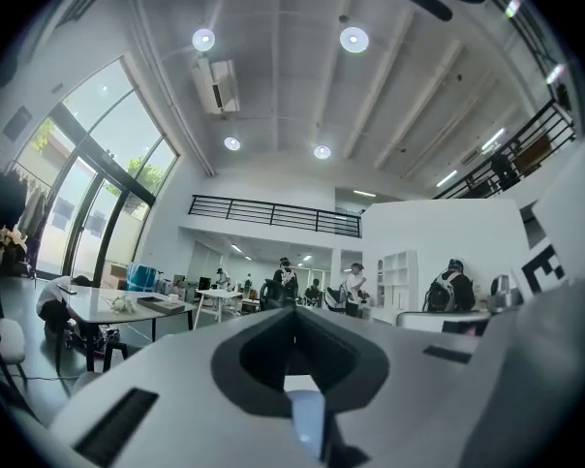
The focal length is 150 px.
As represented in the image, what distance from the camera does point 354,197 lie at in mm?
6458

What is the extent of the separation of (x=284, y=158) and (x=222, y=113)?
275.2 cm

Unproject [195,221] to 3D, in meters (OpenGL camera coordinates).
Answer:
(-3.203, 0.423, -4.280)

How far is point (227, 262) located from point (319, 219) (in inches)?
199.88

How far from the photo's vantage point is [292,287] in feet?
8.443

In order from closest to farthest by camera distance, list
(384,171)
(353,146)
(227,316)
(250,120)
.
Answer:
1. (227,316)
2. (250,120)
3. (353,146)
4. (384,171)

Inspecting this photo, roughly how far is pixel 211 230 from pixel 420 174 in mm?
8582

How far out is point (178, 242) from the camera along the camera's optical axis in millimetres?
4208

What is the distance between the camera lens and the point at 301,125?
14.235 feet

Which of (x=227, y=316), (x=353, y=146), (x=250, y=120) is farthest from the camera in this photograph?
(x=353, y=146)

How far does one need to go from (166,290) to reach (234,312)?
81.96 inches

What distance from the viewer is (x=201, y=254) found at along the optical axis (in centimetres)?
570.7

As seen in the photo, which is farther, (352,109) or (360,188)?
(360,188)

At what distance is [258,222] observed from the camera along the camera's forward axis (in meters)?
4.430

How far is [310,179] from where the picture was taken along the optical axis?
520.7cm

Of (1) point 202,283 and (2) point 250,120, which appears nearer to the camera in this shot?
(2) point 250,120

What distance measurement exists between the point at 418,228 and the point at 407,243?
39.6cm

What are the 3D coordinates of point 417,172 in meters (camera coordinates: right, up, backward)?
(5.447, 2.670, -4.949)

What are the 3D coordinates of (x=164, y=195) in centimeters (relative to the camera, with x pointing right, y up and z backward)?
(-366.5, 112.3, -331.0)

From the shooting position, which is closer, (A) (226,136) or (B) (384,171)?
(A) (226,136)

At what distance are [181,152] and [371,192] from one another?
22.438ft

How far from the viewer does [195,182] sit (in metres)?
4.577

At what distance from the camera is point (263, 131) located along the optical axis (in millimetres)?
4514
